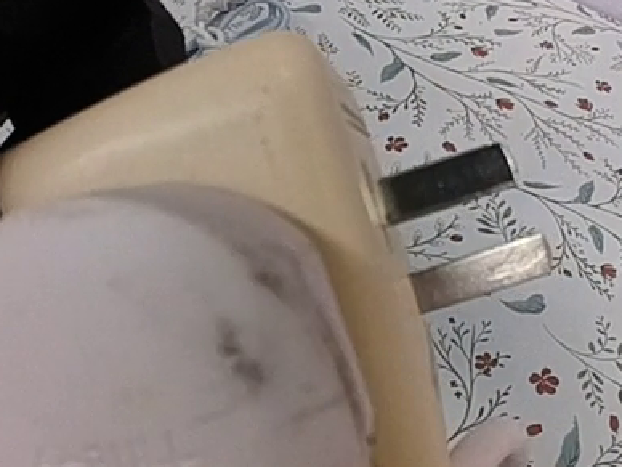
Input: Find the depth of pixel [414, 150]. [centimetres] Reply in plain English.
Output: From where the picture was taken, pixel [414, 150] is about 38.7 cm away.
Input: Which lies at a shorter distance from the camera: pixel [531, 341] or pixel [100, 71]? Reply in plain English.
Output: In the depth comparison of pixel [531, 341] and pixel [100, 71], the closer one is pixel [100, 71].
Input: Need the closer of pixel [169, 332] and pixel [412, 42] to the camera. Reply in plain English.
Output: Of pixel [169, 332] and pixel [412, 42], the one in front from the camera's view is pixel [169, 332].
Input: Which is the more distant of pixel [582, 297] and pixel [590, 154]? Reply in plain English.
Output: Measured from the camera, the farther of pixel [582, 297] and pixel [590, 154] is pixel [590, 154].
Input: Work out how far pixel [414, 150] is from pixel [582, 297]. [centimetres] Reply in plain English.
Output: The real-world distance between pixel [414, 150] and pixel [582, 297] is approximately 15.7 cm.
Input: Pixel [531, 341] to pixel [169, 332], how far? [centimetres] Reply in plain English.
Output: Going straight from pixel [531, 341] to pixel [169, 332] covers 29.9 cm.
